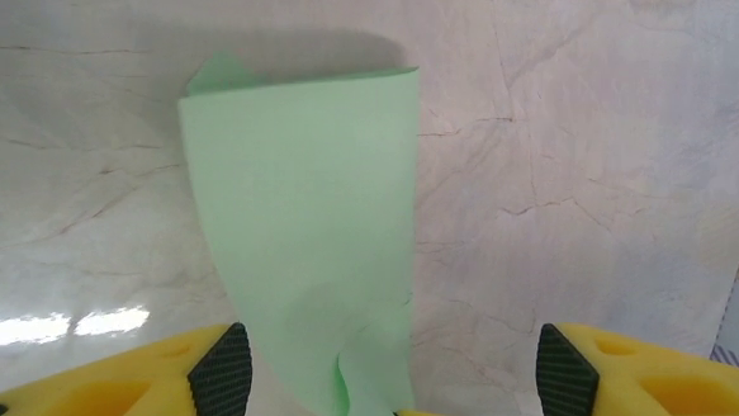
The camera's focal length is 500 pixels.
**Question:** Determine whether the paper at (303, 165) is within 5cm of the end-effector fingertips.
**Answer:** no

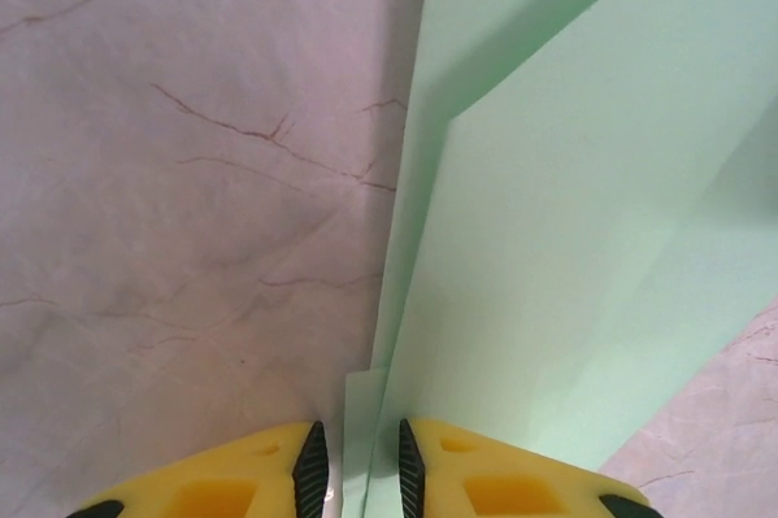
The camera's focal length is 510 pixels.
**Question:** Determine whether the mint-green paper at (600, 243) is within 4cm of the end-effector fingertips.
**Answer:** no

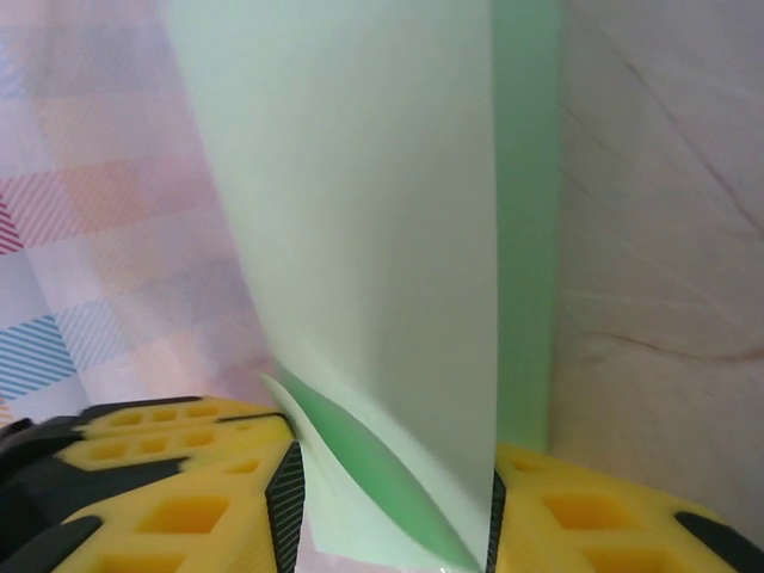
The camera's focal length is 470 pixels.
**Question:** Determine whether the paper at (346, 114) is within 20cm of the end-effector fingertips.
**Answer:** yes

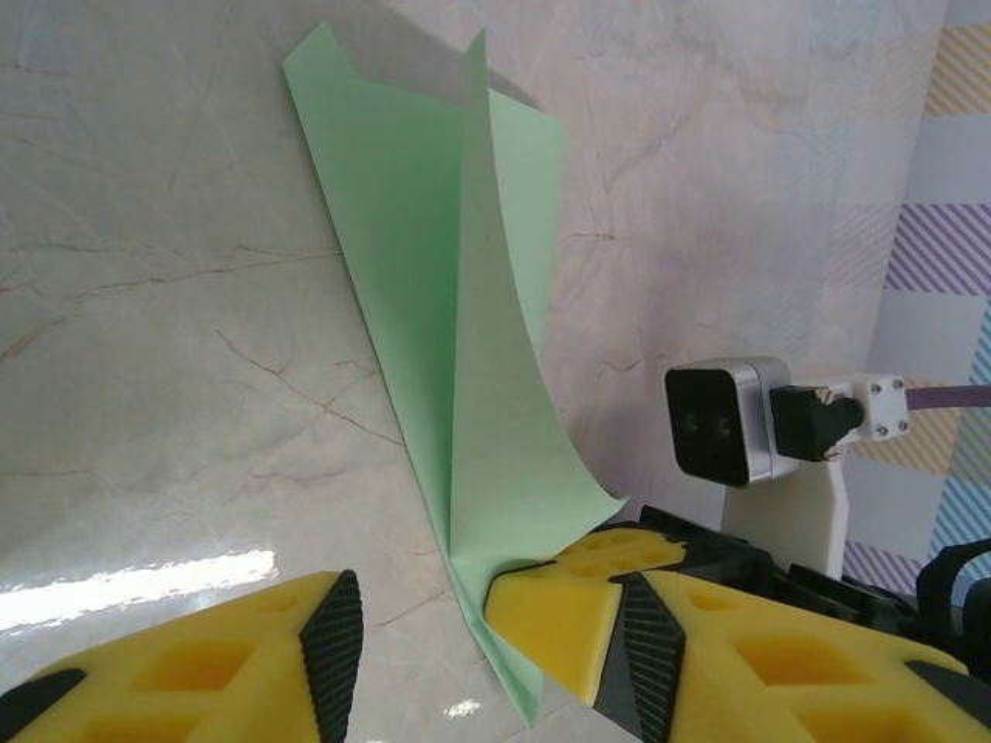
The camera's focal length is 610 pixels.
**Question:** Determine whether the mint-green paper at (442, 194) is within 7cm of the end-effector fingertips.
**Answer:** no

